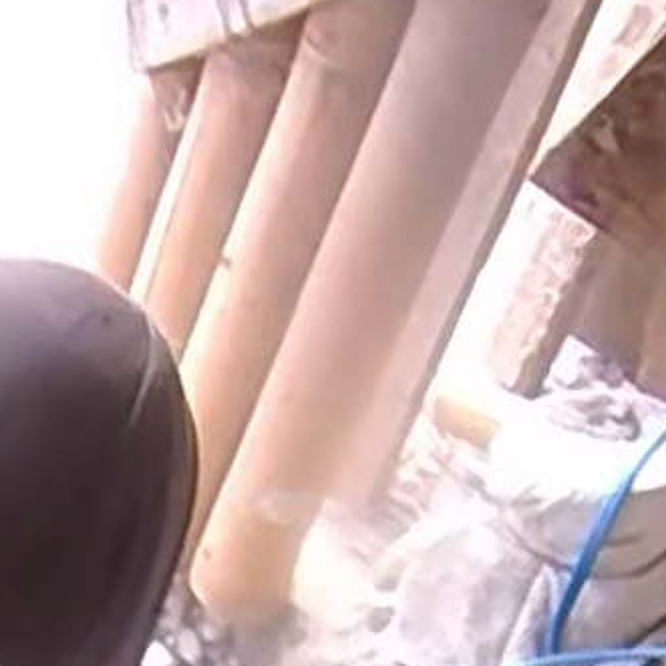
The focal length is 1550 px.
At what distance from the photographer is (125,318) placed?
51.3 cm

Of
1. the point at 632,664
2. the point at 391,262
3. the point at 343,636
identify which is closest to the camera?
the point at 632,664

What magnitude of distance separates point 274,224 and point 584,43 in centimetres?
33.0

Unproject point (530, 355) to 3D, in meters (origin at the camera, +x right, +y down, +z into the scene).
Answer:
(0.148, 0.017, 1.201)

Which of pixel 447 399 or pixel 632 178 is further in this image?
pixel 447 399

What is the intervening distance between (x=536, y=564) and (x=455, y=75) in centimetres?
28.8

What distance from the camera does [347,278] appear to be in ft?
3.167

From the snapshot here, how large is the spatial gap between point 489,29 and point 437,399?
424mm

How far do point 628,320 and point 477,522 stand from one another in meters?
0.275

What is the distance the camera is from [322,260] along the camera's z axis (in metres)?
0.971

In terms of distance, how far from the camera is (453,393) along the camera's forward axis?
4.029 ft

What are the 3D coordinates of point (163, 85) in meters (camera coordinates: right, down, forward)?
(-0.114, -0.167, 1.049)

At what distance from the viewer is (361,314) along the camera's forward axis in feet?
3.173

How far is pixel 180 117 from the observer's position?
1.042 m

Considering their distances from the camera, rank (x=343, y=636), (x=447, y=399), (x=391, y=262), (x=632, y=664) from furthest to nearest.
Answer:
(x=447, y=399) > (x=343, y=636) > (x=391, y=262) > (x=632, y=664)

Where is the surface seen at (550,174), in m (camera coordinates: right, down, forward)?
(0.138, -0.102, 1.021)

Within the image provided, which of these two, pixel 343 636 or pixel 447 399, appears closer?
pixel 343 636

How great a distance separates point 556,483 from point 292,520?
0.593 ft

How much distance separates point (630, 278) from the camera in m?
1.165

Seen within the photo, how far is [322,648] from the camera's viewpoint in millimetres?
1087

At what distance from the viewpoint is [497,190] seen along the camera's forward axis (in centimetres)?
118.5

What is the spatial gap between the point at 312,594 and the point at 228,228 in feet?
0.949
